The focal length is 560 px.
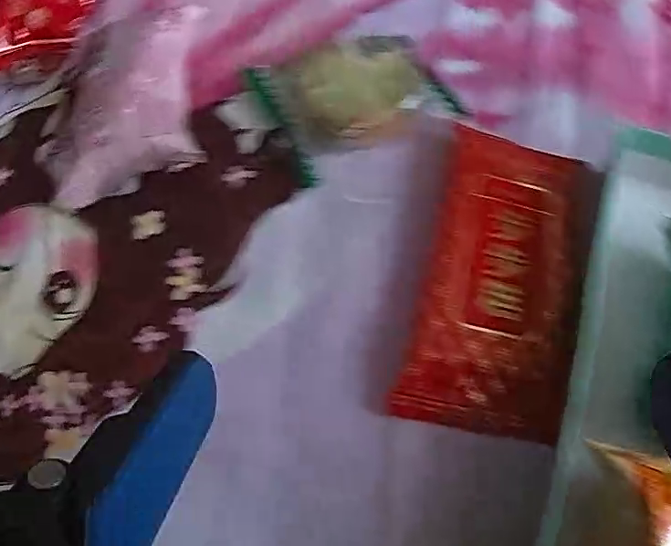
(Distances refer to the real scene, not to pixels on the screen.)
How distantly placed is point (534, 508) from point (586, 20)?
241 millimetres

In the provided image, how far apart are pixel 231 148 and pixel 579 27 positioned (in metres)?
0.188

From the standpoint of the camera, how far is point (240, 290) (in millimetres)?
212

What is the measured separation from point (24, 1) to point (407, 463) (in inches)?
10.22

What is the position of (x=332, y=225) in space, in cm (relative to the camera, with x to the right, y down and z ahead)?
(-0.1, -1.9, 21.9)

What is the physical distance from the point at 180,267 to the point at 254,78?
89 mm

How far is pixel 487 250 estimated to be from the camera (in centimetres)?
19.5

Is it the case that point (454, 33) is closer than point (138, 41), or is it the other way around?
point (138, 41)

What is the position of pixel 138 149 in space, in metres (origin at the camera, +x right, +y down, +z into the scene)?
(-0.079, -0.046, 0.209)

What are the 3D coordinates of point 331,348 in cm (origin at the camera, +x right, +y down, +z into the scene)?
(-0.2, 2.7, 20.0)

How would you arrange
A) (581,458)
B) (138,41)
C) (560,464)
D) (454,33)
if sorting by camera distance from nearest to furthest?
(560,464), (581,458), (138,41), (454,33)

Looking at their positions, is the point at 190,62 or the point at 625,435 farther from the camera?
the point at 190,62

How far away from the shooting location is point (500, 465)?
178 mm

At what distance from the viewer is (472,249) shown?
0.195m

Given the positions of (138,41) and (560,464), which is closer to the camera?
(560,464)

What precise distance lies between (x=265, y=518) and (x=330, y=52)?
18.8 cm

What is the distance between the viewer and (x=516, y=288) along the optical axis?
0.623 ft

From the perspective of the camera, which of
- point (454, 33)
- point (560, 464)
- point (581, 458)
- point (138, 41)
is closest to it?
point (560, 464)

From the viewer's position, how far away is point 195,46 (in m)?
0.264

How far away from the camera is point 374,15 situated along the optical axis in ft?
0.868

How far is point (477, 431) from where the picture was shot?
182mm

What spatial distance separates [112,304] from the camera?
0.704ft

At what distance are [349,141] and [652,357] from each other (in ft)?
0.495
